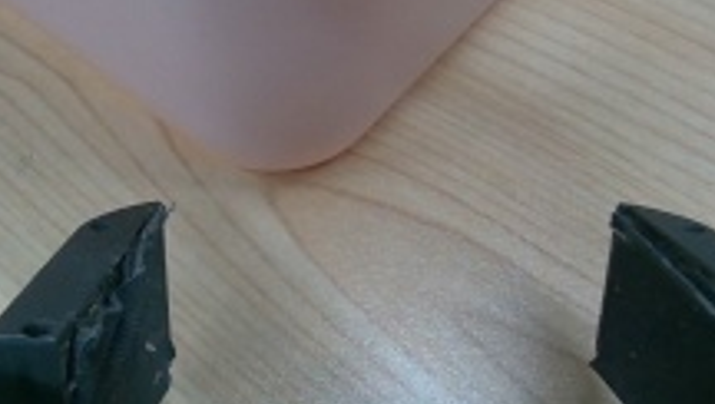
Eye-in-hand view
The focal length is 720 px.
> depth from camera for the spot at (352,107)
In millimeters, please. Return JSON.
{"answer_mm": 120}
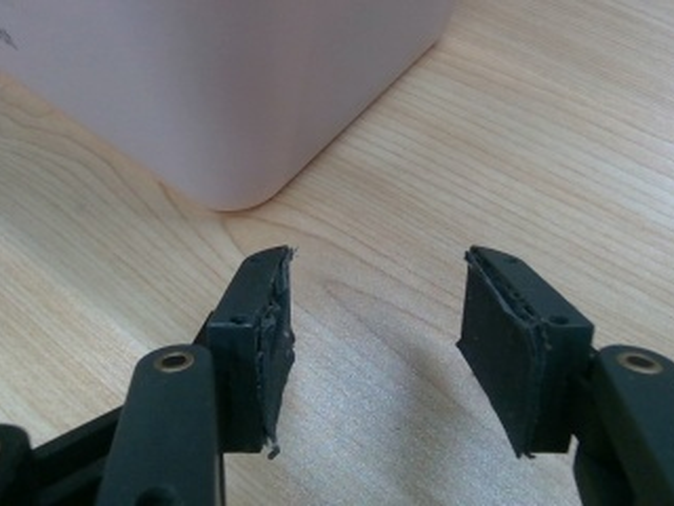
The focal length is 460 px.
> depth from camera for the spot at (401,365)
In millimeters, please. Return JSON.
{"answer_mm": 124}
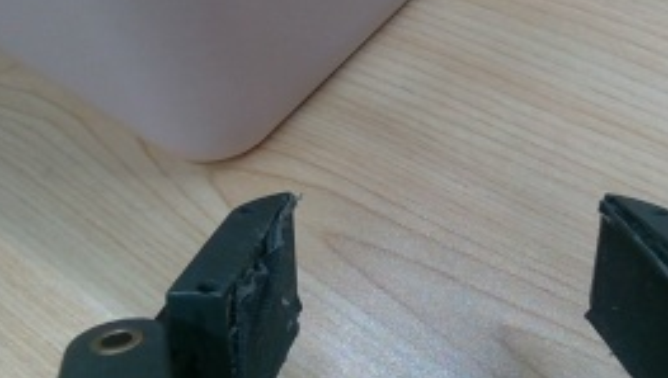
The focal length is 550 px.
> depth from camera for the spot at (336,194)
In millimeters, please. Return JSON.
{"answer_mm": 154}
